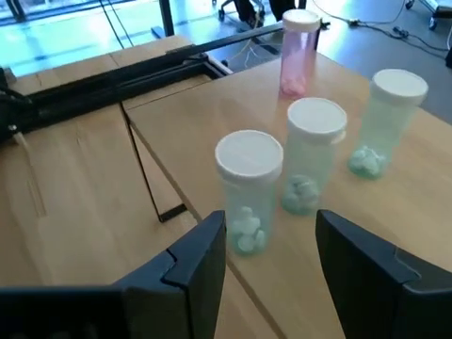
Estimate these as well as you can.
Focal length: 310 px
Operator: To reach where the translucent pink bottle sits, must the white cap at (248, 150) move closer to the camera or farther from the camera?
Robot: farther
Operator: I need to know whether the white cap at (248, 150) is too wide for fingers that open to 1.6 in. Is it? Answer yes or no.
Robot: No
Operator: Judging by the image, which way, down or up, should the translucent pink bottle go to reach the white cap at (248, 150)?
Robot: down
